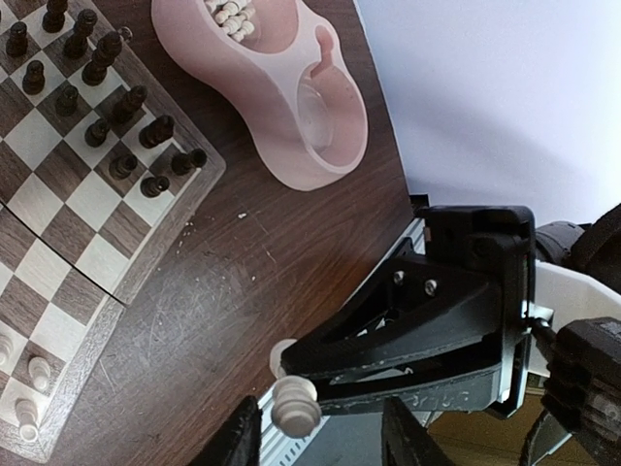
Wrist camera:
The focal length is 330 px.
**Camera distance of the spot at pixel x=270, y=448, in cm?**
33.9cm

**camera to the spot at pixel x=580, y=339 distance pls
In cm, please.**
7.7cm

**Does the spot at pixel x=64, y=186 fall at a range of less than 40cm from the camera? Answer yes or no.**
yes

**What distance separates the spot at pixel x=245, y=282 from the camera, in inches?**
12.5in

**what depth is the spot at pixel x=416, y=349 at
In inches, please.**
4.1in

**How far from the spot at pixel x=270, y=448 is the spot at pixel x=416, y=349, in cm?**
32.7cm

